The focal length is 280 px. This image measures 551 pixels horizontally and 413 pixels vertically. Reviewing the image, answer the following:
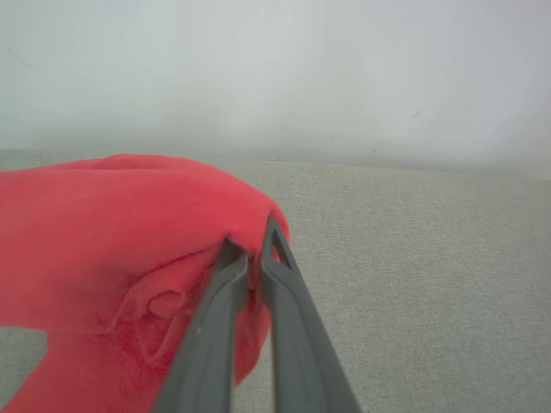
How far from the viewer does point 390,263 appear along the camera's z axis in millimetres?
260

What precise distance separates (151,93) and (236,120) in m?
0.119

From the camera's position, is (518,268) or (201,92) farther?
(201,92)

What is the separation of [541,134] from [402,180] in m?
0.335

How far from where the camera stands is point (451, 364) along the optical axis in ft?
0.725

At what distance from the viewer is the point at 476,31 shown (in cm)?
32.8

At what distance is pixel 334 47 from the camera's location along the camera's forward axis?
1.088ft

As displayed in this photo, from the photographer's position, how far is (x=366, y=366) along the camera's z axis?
0.208 meters

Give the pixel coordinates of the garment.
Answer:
(57, 229)

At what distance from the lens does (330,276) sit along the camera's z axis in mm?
242

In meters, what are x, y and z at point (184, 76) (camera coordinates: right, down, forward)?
(-0.114, -0.165, 0.342)

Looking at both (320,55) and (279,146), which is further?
(279,146)

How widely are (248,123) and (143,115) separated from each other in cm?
15.2

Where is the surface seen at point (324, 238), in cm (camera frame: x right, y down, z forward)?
(4.5, 2.9, 26.3)

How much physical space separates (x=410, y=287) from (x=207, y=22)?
0.332 metres

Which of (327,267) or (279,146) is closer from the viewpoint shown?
(327,267)

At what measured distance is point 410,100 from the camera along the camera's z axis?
15.89 inches

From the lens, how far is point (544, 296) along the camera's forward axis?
275mm
